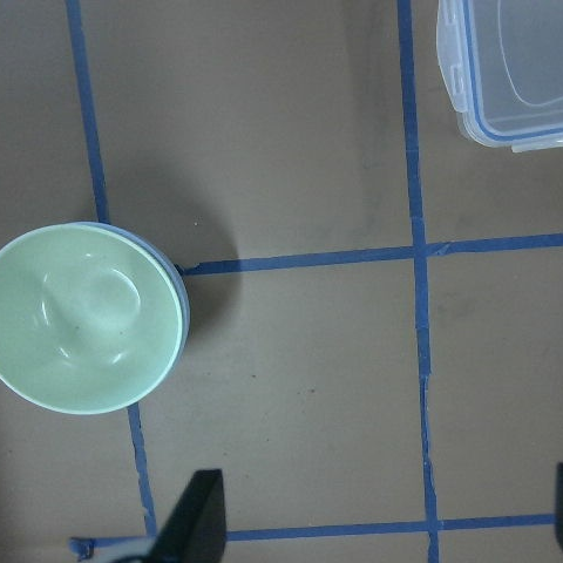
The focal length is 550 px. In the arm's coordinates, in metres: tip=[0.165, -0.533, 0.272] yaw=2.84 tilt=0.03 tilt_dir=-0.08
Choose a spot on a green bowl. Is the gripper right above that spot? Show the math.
Green bowl: pixel (81, 310)
Where the gripper would land: (373, 312)
Error right in the picture ≈ -0.230 m
Error up in the picture ≈ 0.009 m
Picture right, in the arm's axes = (cos(yaw), sin(yaw)) = (cos(2.84), sin(2.84)) = (-0.955, 0.297)
Picture up, in the arm's axes = (-sin(yaw), cos(yaw)) = (-0.297, -0.955)
Move = error right × picture right + error up × picture up = -0.230 × (-0.955, 0.297) + 0.009 × (-0.297, -0.955) = (0.217, -0.077) m
Target = tip + move = (0.165, -0.533) + (0.217, -0.077) = (0.382, -0.610) m
Distance to move = √(0.217² + (-0.077)²) = 0.230 m
Lined up (within 0.02 m)? 0.230 ≥ 0.02, so no
